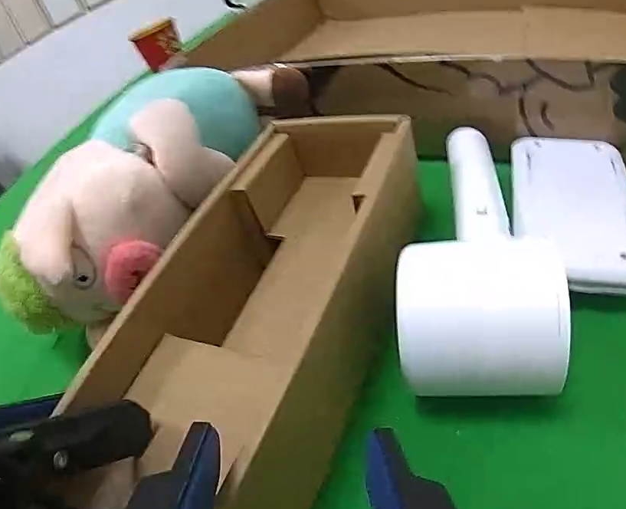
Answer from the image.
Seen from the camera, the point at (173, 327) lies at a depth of 19.8 centimetres.
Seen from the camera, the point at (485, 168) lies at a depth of 22.9 centimetres.
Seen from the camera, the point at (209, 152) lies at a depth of 25.2 centimetres.
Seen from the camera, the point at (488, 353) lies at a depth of 14.5 centimetres.
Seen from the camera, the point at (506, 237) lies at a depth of 19.2 centimetres.
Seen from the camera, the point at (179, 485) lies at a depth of 8.6 centimetres.
